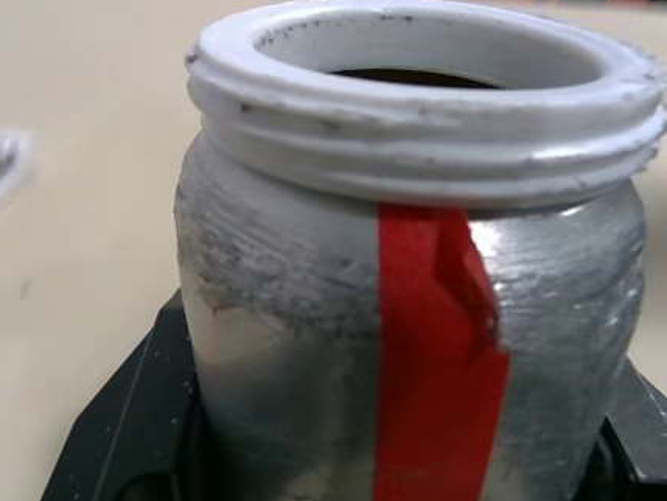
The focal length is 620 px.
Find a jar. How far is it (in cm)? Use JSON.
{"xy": [338, 189], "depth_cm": 5.3}
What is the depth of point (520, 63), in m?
0.067
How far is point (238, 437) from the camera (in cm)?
6.1
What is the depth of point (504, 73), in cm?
6.9
